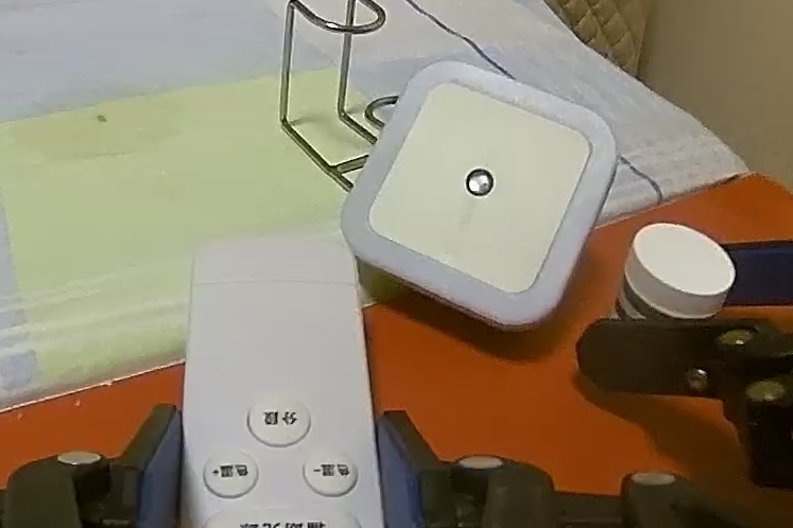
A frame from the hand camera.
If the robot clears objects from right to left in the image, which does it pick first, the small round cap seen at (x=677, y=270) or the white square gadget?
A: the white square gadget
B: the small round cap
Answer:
B
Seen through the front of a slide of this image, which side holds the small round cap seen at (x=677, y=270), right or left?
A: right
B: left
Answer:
A
